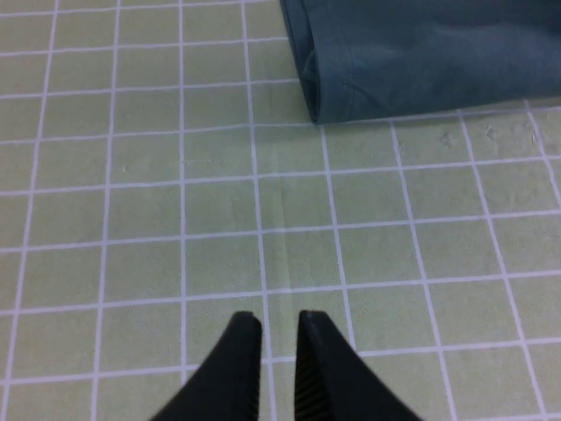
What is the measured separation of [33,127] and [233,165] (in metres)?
0.140

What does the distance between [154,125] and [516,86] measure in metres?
0.241

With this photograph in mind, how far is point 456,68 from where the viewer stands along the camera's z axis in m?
0.339

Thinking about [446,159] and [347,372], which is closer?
[347,372]

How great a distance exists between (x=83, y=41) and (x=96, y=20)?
2.3 centimetres

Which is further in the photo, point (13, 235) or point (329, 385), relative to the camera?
point (13, 235)

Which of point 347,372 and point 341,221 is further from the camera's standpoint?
point 341,221

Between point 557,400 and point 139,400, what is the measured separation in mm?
223

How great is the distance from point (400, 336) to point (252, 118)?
0.564ft

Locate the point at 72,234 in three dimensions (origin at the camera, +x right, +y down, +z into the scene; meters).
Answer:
(-0.128, 0.015, 0.322)

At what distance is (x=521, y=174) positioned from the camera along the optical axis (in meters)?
0.347

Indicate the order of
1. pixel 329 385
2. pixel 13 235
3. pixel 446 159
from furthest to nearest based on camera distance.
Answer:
pixel 446 159, pixel 13 235, pixel 329 385

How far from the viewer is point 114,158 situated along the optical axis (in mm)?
347

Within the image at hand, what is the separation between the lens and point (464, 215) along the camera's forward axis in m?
0.334

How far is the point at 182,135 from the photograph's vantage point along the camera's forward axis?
1.168 ft

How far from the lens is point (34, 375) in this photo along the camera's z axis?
0.935 ft

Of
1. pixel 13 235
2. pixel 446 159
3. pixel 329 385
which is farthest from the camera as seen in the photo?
pixel 446 159

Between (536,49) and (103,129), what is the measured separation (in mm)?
290

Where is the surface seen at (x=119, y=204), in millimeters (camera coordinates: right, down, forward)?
(-102, -4, 332)

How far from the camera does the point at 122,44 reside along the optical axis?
0.391 meters

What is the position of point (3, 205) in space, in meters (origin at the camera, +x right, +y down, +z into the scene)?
(-0.174, -0.003, 0.330)

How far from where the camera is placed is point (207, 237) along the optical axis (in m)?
0.323

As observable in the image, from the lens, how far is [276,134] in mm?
358
